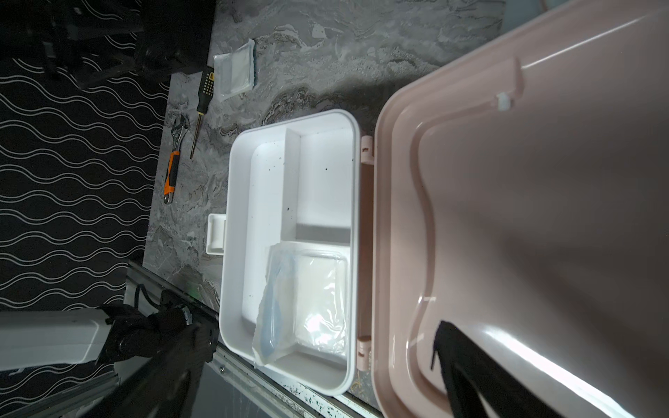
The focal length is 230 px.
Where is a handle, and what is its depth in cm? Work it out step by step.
Pixel: (170, 179)
Edges: (168, 193), (175, 151)
Span in the image = sqrt((175 - 168)^2 + (193 - 151)^2) = 43 px
True span ≈ 9.6 cm
Distance from the camera = focal length * true span / span in the image = 230 * 9.6 / 43 = 51.3 cm
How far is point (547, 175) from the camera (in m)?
0.123
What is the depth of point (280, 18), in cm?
42.7
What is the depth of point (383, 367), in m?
0.177
